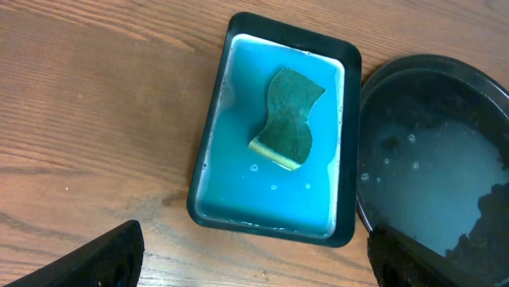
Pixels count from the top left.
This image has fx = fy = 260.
**Is the gap between the fingertips and the green sponge at column 283, row 140 smaller than 17 inches? (Y/N)**
Y

